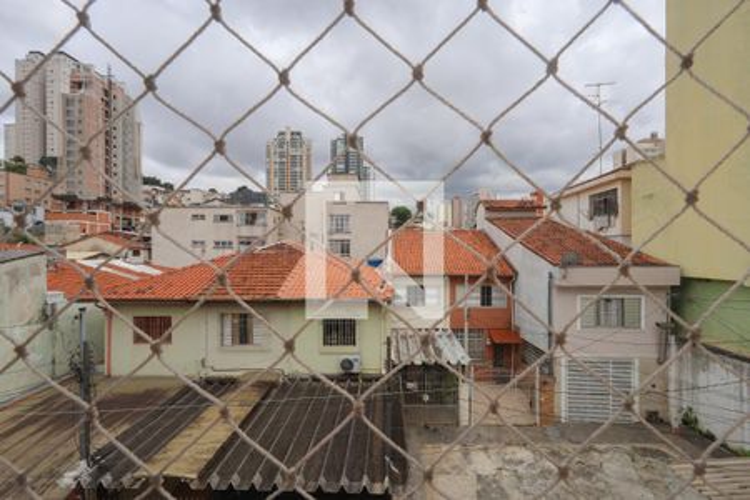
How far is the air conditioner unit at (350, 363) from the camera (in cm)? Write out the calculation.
Endpoints: (339, 364), (361, 364)
Real size ≈ 29.5 cm
Size in pixels = 361 − 339 = 22 px
Focal length ≈ 430 px
Depth = focal length × real size / size in pixels = 430 × 29.5 / 22 = 576.6 cm
